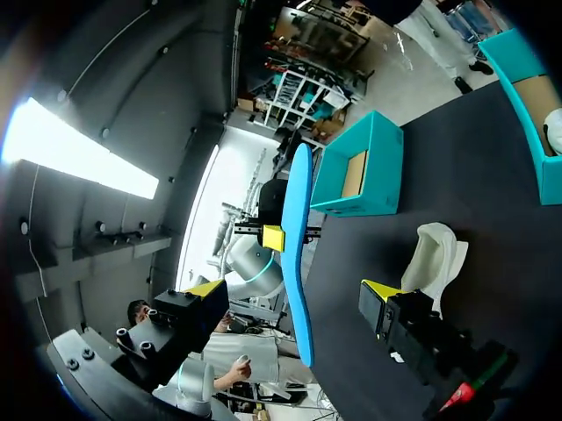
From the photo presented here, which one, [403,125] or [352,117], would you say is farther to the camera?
[352,117]

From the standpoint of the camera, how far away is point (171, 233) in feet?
13.650

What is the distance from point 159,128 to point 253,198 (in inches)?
106.76

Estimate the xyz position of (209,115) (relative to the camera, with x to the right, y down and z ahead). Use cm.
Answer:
(-248.2, -291.9, 436.6)

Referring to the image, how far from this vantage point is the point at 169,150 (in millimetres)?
3389

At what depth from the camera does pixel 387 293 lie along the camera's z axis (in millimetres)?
82

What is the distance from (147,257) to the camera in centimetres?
358.6

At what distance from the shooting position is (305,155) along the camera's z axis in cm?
17.2

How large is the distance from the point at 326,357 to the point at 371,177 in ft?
2.040

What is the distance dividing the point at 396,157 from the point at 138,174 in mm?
2279

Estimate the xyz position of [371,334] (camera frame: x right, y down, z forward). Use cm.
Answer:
(20.8, 32.1, 39.2)

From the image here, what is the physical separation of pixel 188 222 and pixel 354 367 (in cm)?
486.5

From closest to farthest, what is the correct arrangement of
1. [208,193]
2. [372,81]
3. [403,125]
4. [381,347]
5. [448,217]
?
[448,217] < [381,347] < [403,125] < [372,81] < [208,193]

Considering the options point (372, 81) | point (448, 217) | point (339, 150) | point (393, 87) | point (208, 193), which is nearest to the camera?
point (448, 217)

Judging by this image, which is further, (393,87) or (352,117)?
(352,117)

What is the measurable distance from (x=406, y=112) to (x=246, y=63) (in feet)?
9.314

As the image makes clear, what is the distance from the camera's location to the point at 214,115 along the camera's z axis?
4.418 meters

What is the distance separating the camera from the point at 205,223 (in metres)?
4.432

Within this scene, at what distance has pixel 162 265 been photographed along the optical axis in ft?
13.240

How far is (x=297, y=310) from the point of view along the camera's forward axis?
0.179m

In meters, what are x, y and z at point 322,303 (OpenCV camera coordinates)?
(0.113, 0.357, 0.692)

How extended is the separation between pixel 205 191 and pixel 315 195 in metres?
4.445

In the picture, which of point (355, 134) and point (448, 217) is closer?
point (448, 217)
